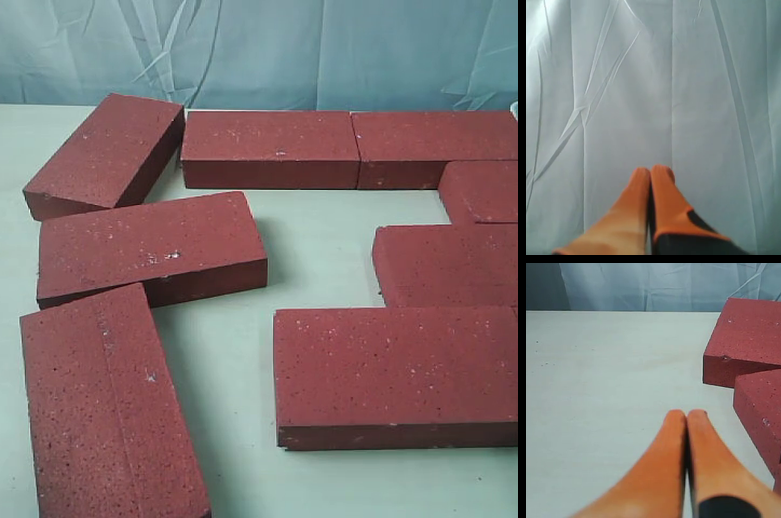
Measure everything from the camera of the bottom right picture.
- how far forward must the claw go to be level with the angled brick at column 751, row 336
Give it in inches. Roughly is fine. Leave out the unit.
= 14
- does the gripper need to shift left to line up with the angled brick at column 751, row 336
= No
